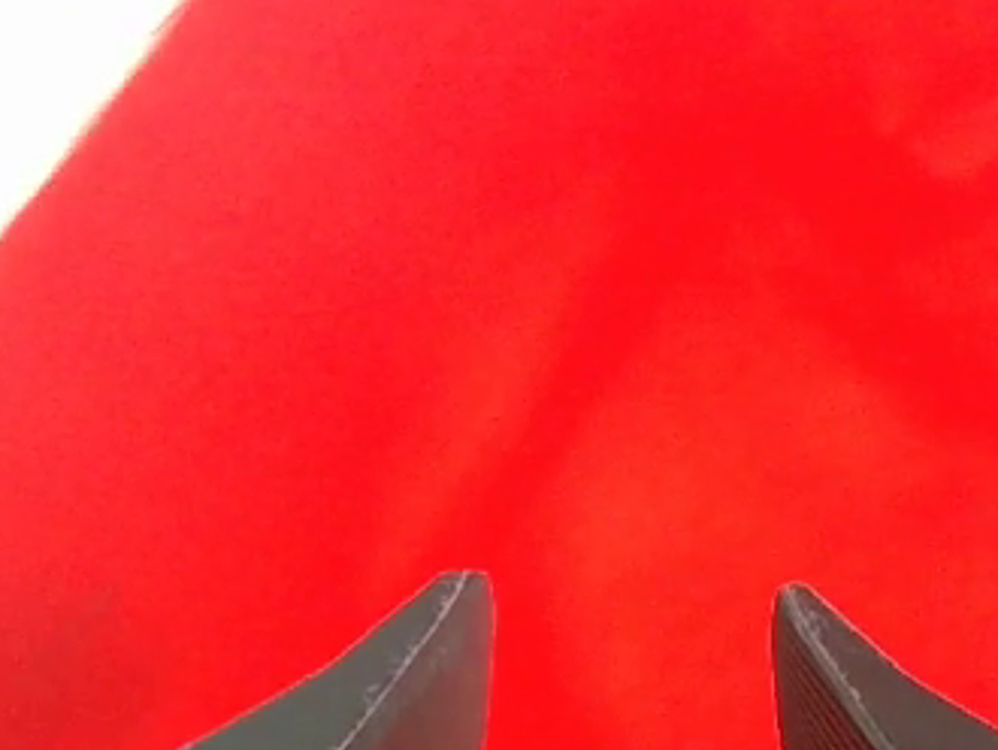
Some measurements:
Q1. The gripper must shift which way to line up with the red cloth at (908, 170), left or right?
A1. right

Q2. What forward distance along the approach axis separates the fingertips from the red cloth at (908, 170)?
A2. 16.5 cm

